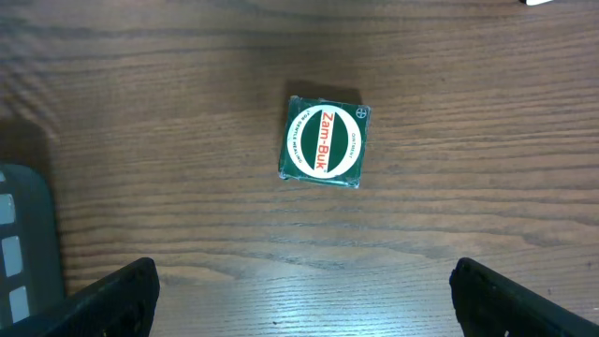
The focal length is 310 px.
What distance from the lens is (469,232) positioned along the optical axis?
0.815 feet

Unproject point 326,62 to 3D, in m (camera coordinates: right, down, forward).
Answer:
(0.021, -0.090, 0.258)

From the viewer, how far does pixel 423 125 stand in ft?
0.83

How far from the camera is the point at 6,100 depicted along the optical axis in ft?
0.89

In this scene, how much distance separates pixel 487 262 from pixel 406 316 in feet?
0.26

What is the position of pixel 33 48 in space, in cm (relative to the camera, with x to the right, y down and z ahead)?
(-24.2, -10.9, 27.2)

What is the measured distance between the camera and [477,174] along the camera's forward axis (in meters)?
0.25

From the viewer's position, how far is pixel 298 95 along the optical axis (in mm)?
259

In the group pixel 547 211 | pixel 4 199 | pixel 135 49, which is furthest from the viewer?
pixel 135 49

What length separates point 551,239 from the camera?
0.24m

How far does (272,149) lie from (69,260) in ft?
0.67

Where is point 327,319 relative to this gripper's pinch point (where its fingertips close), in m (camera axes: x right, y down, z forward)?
(0.022, 0.092, 0.157)

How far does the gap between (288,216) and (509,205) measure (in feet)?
0.60

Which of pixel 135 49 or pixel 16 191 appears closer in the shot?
pixel 16 191

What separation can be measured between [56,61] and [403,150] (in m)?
0.32

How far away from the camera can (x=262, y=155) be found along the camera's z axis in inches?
10.18

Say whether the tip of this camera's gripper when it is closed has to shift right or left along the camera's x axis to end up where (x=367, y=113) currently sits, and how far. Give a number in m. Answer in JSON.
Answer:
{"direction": "right", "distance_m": 0.051}

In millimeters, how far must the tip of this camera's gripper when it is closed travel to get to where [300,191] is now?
162

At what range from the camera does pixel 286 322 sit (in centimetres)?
25.4

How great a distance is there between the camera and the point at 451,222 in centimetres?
24.9

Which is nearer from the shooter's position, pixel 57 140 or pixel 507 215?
pixel 507 215

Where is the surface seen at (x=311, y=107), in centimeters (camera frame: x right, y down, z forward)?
(0.7, -4.7, 23.1)

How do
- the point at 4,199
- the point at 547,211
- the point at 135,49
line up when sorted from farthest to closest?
1. the point at 135,49
2. the point at 547,211
3. the point at 4,199

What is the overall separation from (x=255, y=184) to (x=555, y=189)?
0.25 m

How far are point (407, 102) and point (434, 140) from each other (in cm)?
3.9

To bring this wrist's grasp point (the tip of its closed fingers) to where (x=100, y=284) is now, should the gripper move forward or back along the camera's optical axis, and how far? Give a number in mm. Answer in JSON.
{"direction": "back", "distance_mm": 18}

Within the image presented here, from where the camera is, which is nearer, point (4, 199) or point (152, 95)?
point (4, 199)
